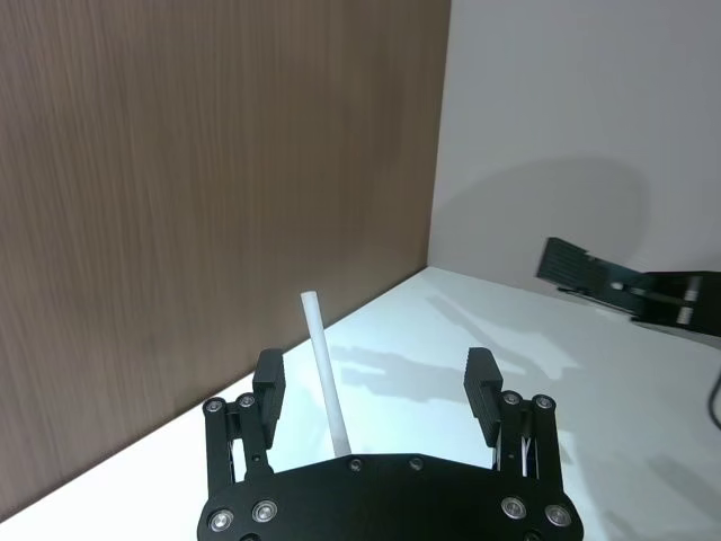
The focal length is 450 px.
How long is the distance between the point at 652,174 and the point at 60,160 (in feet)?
2.365

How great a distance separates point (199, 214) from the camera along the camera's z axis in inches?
16.06

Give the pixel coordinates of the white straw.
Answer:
[326, 371]

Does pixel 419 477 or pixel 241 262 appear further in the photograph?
pixel 241 262

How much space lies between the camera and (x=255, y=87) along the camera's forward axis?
0.424m

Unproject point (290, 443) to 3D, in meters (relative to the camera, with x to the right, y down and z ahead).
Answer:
(-0.065, 0.160, 0.414)

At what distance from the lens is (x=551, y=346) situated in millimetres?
616

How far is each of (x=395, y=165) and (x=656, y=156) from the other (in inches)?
14.73

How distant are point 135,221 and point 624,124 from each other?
657 mm

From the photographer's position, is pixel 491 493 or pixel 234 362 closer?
pixel 491 493

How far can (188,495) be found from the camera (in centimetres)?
35.6

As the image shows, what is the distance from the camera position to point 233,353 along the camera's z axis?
48.9cm

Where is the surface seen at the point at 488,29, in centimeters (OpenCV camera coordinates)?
(20.4, -38.3, 69.4)

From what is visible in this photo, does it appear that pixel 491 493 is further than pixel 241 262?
No

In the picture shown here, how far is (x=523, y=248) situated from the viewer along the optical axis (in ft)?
2.544

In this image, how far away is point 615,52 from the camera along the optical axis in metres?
0.617

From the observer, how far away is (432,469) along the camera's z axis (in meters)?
0.138

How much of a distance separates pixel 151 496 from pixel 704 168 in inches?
30.11
